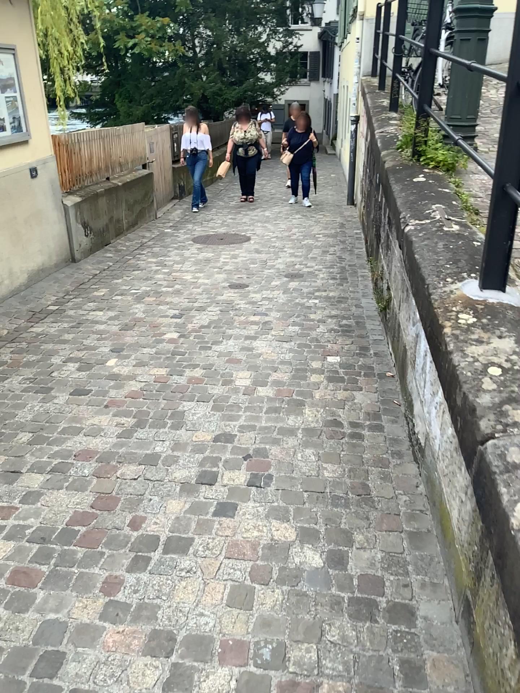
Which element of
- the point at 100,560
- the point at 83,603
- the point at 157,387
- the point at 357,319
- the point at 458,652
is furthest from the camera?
the point at 357,319

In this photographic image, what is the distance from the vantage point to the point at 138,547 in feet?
6.57

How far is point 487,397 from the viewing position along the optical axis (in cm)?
147

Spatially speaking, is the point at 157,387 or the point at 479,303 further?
the point at 157,387

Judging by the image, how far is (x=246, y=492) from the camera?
90.0 inches

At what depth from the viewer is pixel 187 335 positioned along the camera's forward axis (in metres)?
3.92

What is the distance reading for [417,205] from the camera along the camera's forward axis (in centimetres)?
285

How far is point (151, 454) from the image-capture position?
2.55 meters

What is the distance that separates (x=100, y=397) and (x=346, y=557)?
166cm

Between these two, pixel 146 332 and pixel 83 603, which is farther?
pixel 146 332

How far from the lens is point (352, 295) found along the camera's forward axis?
185 inches

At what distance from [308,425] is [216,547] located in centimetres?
92

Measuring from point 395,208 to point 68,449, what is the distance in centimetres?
199

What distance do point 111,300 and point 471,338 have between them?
3.54m

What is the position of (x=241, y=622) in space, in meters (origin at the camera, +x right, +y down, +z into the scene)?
(-0.05, 0.83, 1.70)

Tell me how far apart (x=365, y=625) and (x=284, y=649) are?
256 mm

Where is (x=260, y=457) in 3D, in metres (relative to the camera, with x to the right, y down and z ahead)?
(0.00, 0.52, 2.52)

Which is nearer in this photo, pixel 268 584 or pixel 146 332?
pixel 268 584

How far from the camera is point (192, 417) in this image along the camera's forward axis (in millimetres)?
2873

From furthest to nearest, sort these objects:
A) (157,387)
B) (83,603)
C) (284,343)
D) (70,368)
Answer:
(284,343), (70,368), (157,387), (83,603)

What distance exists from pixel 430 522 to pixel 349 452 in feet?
1.76

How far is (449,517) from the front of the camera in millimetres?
1984

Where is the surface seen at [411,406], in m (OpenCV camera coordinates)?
(0.76, 0.33, 2.87)
